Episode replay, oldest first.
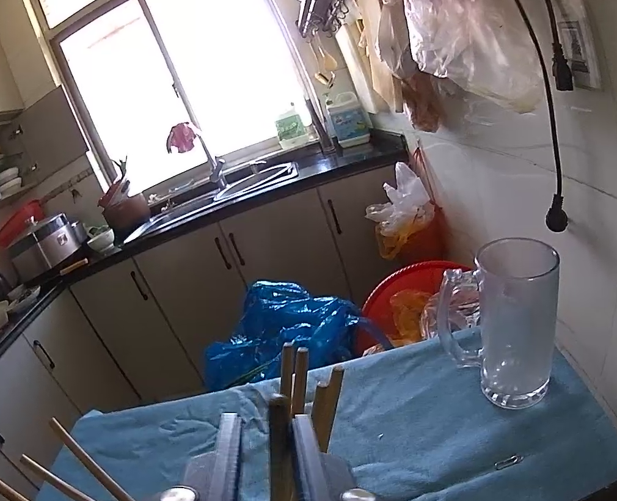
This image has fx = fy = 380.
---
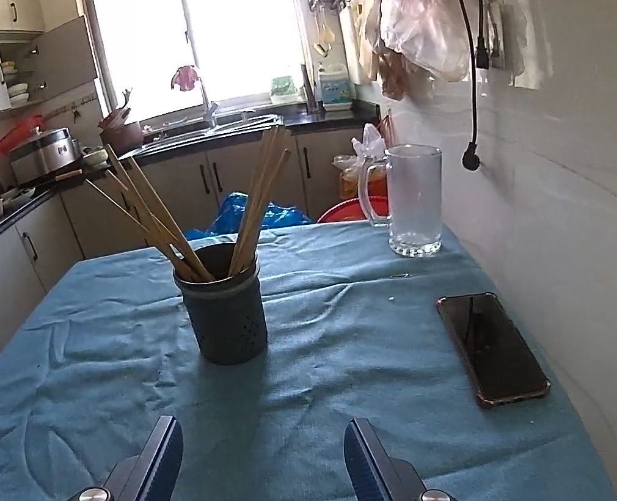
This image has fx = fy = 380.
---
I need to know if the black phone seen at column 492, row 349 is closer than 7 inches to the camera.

no

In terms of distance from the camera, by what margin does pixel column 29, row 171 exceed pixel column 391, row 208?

approx. 32.1 inches

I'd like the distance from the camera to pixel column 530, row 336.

approx. 13.8 inches

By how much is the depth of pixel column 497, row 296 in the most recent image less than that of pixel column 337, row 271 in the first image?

38.1 inches

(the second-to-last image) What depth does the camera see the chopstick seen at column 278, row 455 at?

approx. 4.6 inches

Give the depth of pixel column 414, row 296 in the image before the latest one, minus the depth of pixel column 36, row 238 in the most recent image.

-17.2 inches

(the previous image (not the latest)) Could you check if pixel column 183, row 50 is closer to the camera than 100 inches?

yes

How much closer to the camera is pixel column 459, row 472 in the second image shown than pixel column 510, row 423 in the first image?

2.8 inches

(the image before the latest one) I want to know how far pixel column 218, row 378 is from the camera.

approx. 28.6 inches

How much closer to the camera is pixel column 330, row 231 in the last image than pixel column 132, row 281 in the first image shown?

28.8 inches

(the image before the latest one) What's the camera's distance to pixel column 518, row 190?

approx. 23.7 inches

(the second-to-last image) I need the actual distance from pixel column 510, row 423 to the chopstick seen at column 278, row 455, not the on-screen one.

approx. 11.6 inches

